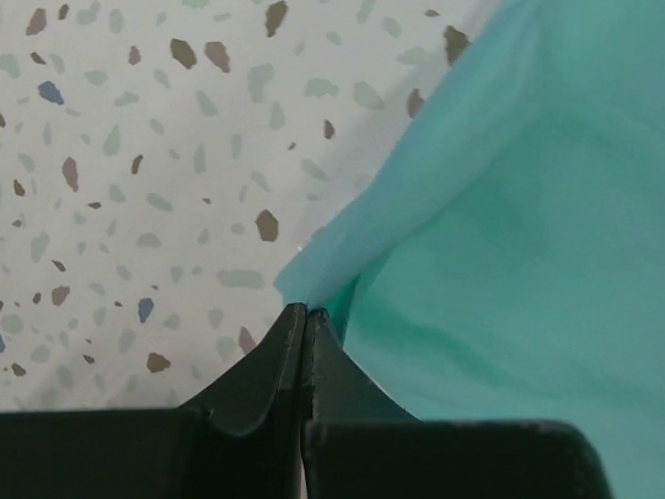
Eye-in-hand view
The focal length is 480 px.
What's the camera depth reading for the cloth @ x=548, y=245?
The camera is 23.6 cm from the cloth @ x=548, y=245.
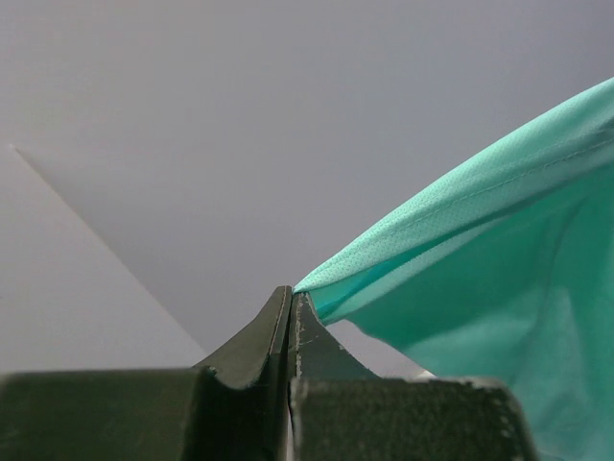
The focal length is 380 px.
What's the camera depth reading for pixel x=351, y=107?
The camera is 68.5 cm from pixel x=351, y=107.
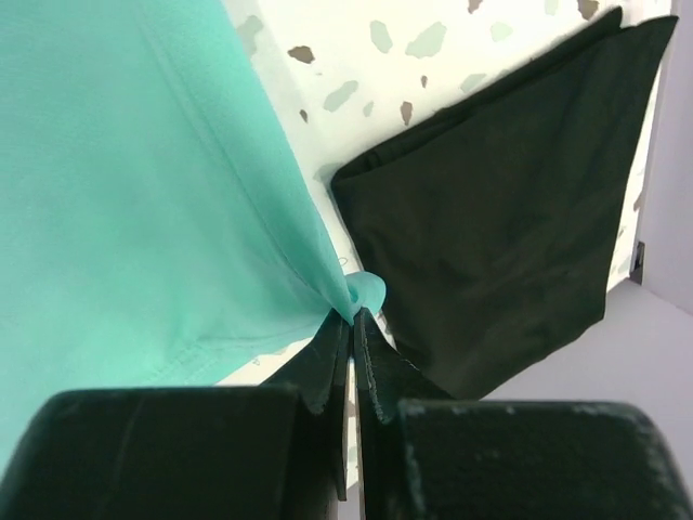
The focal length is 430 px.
What's the camera depth reading for pixel x=437, y=312?
The camera is 25.2 cm from pixel x=437, y=312.
